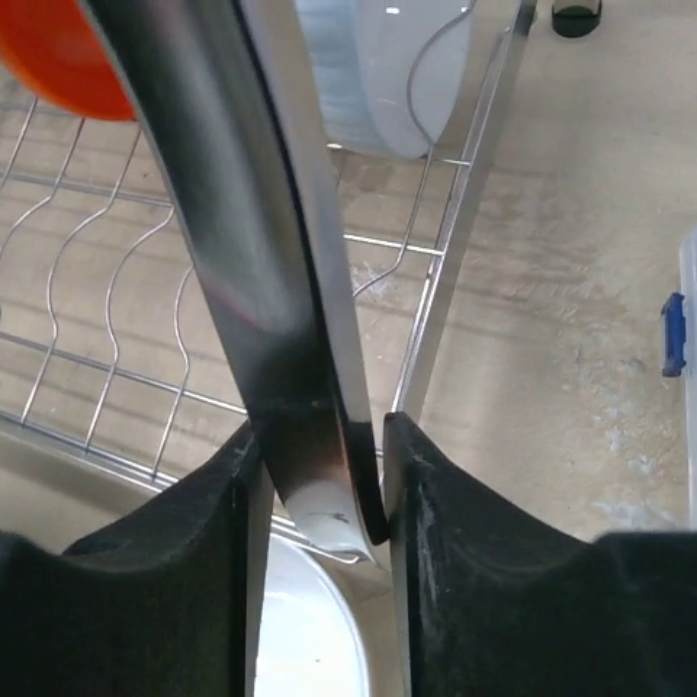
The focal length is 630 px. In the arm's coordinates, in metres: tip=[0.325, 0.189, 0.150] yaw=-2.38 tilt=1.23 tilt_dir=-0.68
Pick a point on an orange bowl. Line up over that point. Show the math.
Orange bowl: pixel (39, 35)
Spot straight below the gripper: (436, 486)
Gap right in the image ≈ -0.158 m
Gap up in the image ≈ 0.203 m
Image right, in the arm's axes = (cos(yaw), sin(yaw)) = (cos(-2.38), sin(-2.38)) = (-0.724, -0.690)
Image up, in the arm's axes = (-sin(yaw), cos(yaw)) = (0.690, -0.724)
Move = gap right × image right + gap up × image up = -0.158 × (-0.724, -0.690) + 0.203 × (0.690, -0.724) = (0.254, -0.038) m
Target = tip + move = (0.325, 0.189) + (0.254, -0.038) = (0.579, 0.151) m
Distance to move = √(0.254² + (-0.038)²) = 0.257 m
Lined up before moving (within 0.02 m)? 0.257 ≥ 0.02, so no
